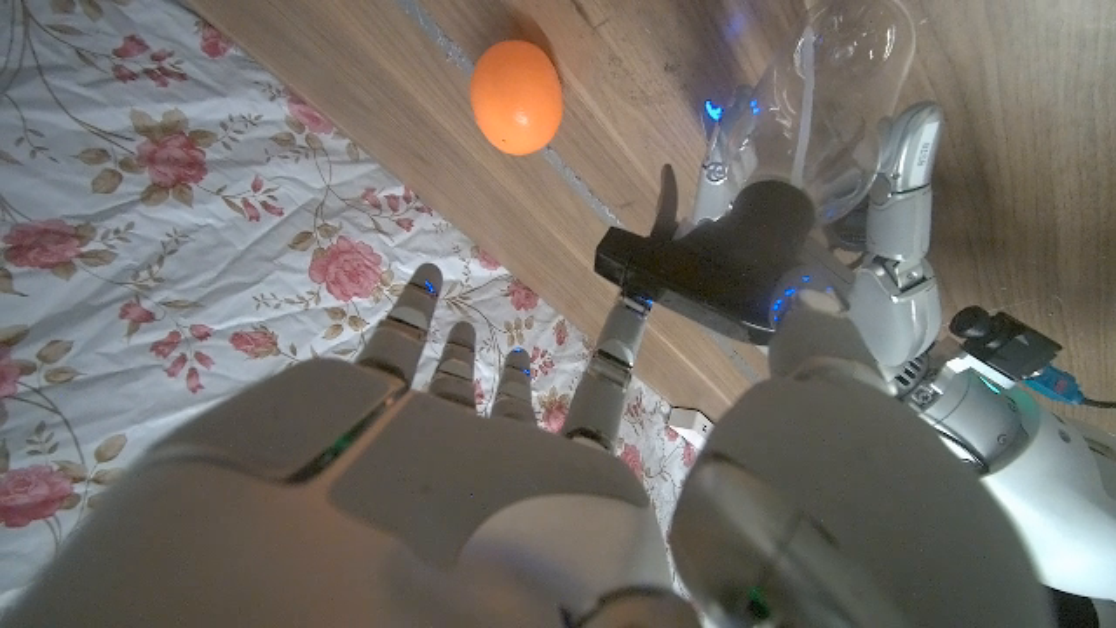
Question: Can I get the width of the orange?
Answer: 67 mm.

